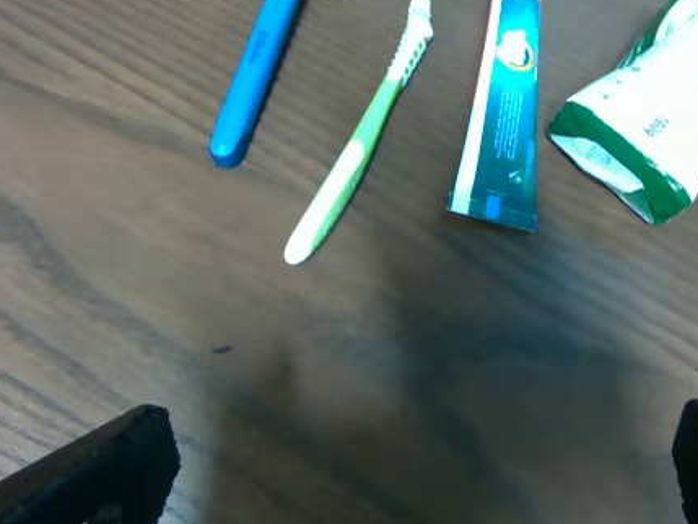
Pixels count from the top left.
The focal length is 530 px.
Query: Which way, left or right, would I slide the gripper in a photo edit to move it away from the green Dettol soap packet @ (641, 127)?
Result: Left.
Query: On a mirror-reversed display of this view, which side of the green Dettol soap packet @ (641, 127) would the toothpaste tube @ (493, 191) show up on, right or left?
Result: Right.
